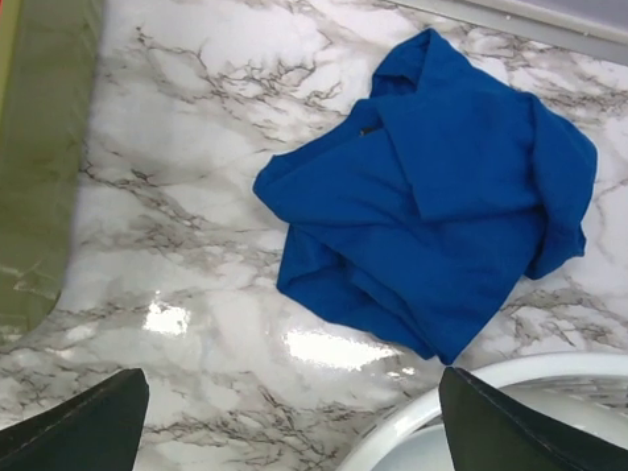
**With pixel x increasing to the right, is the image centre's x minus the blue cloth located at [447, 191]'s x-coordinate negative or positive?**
negative

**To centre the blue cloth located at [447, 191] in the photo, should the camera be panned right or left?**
right

